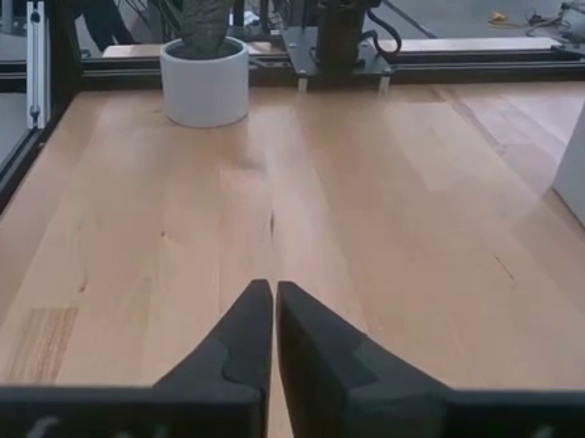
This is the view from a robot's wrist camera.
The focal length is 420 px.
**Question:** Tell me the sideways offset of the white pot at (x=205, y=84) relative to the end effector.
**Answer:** Left 4.4 centimetres.

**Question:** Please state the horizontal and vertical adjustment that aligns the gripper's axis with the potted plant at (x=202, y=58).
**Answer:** Left 4.8 centimetres / up 7.5 centimetres.

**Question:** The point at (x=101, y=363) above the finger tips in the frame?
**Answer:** No.

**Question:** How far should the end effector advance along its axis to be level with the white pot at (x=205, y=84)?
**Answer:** 39.0 centimetres.

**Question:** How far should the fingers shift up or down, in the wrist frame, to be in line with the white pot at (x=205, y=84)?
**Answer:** Up 4.8 centimetres.

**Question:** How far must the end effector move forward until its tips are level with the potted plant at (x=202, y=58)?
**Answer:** 41.6 centimetres.

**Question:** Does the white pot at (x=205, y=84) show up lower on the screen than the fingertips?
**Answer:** No.

